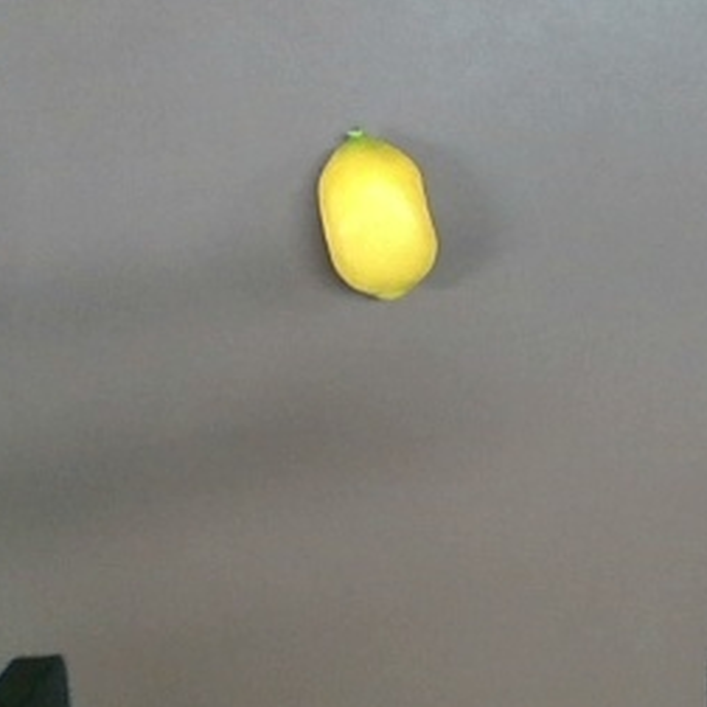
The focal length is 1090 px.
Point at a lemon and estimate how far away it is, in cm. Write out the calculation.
Pixel: (374, 189)
Edge pixels: (354, 130), (396, 299)
Span in the image = √((396 - 354)² + (299 - 130)²) = 174 px
Physical span ≈ 9.3 cm
Distance from the camera = focal length · physical span / span in the image = 1090 · 9.3 / 174 = 58.3 cm
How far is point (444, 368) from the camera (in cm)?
63.5
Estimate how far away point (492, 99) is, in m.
0.61
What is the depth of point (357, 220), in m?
0.56
